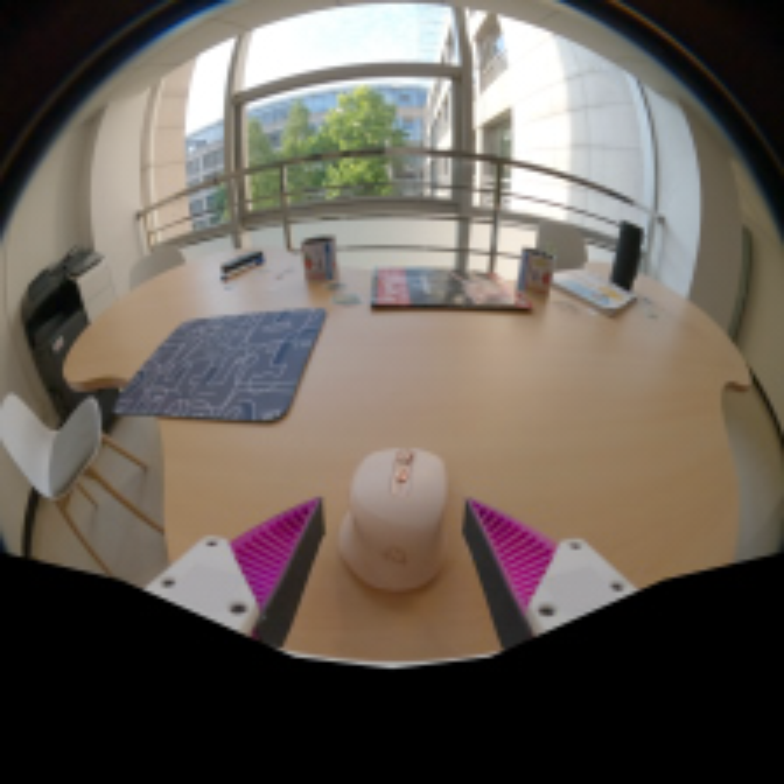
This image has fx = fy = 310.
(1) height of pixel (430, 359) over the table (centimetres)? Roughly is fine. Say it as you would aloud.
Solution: zero centimetres
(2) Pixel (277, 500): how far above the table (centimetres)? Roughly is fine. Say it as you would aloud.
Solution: zero centimetres
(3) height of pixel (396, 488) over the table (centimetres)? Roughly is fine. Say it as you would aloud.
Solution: four centimetres
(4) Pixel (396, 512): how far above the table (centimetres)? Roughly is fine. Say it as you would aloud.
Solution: four centimetres
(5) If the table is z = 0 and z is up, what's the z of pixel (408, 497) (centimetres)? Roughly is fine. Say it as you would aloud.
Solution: four centimetres
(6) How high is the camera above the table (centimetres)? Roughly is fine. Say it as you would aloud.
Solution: twenty-one centimetres
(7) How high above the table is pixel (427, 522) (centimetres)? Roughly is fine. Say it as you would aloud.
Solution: four centimetres
